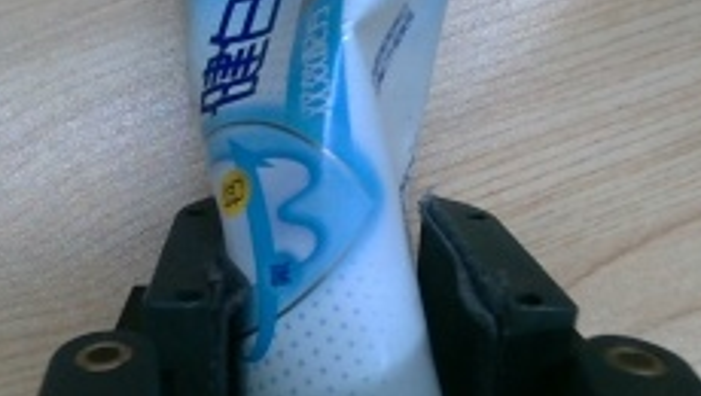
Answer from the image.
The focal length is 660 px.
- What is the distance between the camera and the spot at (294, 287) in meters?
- 0.075 m
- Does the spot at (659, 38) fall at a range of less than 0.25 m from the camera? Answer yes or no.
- yes
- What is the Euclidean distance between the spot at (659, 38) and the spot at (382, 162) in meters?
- 0.083 m
